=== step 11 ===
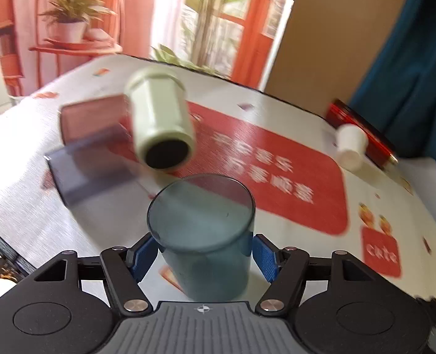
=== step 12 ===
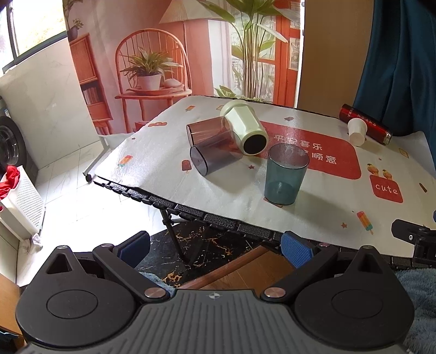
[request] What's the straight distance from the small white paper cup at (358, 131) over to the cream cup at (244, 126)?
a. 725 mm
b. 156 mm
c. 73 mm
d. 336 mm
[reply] d
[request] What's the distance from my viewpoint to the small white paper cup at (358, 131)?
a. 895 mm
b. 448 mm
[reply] b
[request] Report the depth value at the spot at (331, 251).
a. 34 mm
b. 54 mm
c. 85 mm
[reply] c
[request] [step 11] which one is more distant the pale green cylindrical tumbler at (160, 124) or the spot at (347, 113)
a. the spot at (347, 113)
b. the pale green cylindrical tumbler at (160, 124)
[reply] a
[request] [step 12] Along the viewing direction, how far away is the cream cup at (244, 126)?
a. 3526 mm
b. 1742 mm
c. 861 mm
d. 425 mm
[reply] d
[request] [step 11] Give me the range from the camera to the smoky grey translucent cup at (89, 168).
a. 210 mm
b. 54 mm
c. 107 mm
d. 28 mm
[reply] a
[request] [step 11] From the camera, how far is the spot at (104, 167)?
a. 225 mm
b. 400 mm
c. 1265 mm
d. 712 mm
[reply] a
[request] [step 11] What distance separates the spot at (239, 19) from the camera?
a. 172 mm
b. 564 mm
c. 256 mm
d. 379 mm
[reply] b
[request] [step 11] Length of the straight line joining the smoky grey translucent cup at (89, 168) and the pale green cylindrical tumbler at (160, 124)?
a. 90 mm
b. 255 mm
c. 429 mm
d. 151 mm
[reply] a
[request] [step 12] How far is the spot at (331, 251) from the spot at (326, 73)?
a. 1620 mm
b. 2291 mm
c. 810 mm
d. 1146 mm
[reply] c
